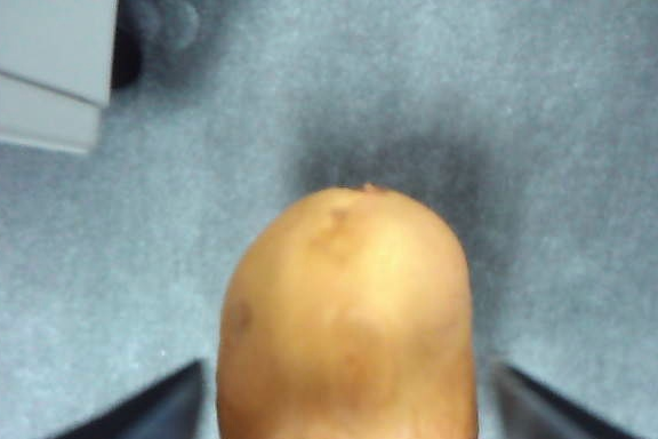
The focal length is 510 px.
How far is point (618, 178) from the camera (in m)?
0.143
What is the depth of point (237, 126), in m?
0.158
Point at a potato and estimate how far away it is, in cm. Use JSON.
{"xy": [348, 364], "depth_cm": 9.3}
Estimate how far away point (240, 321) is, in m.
0.106
